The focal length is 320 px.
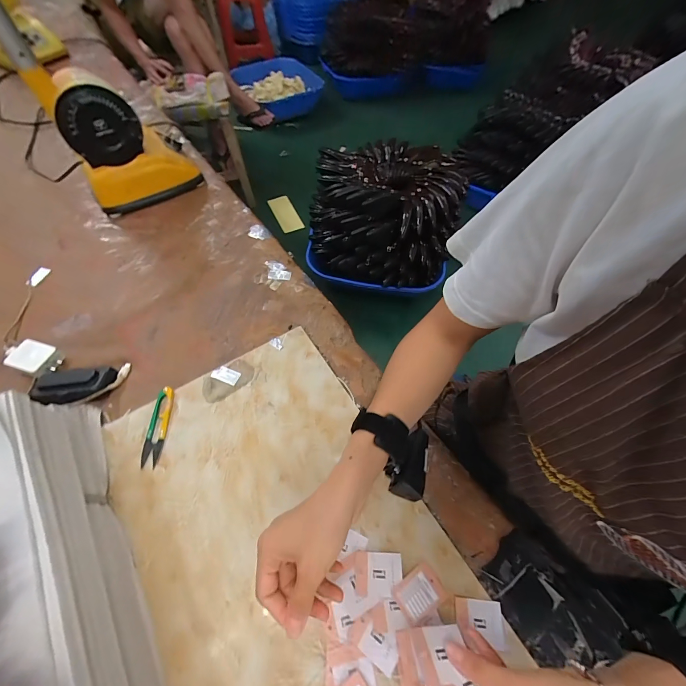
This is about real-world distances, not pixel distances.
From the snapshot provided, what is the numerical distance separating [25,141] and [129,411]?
34.64 inches

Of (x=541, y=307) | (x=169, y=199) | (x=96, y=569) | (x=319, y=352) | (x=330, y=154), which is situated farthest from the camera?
(x=330, y=154)

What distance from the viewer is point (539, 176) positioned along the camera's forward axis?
228 millimetres

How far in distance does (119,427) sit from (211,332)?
0.177 meters

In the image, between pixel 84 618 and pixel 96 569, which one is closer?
pixel 84 618

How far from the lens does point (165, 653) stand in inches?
12.28

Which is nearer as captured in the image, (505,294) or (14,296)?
(505,294)

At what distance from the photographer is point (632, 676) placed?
0.239 meters

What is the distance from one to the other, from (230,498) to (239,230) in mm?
492

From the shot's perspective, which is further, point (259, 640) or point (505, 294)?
point (259, 640)

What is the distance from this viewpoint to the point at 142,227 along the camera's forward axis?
2.137 feet

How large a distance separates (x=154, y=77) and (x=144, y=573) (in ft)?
6.030

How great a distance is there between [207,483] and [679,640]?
0.456 meters

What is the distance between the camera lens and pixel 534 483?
1.100ft

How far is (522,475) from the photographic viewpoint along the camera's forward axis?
0.344 meters

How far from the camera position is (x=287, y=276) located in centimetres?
56.8

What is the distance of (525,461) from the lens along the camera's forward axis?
1.119 feet

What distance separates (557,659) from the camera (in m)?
0.321

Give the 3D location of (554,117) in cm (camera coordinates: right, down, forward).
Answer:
(92.1, -97.9, 138.6)

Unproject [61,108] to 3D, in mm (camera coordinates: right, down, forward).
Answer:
(-467, -388, 529)

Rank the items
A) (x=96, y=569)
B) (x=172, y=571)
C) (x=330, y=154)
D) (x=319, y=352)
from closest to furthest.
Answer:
(x=96, y=569) < (x=172, y=571) < (x=319, y=352) < (x=330, y=154)

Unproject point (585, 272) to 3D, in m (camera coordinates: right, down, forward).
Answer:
(0.153, -0.044, 0.201)

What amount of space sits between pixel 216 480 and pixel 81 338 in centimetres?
34.0
